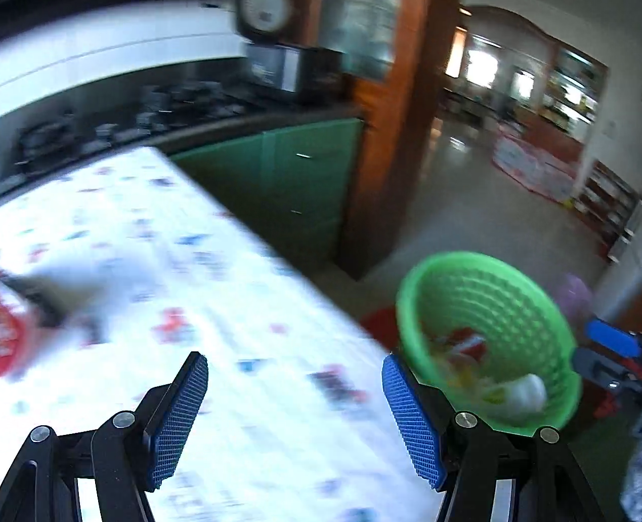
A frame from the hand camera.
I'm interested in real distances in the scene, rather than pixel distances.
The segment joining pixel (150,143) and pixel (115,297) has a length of 46.8 cm.
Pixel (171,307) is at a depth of 25.1 cm.
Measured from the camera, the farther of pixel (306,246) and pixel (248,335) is pixel (306,246).
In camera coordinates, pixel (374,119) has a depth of 101.4 cm.
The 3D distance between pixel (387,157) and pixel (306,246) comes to 45.7 cm.
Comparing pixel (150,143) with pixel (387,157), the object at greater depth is pixel (387,157).
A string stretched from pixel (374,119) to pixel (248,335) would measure 98.4 cm.
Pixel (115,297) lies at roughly 24.6 cm from the camera.
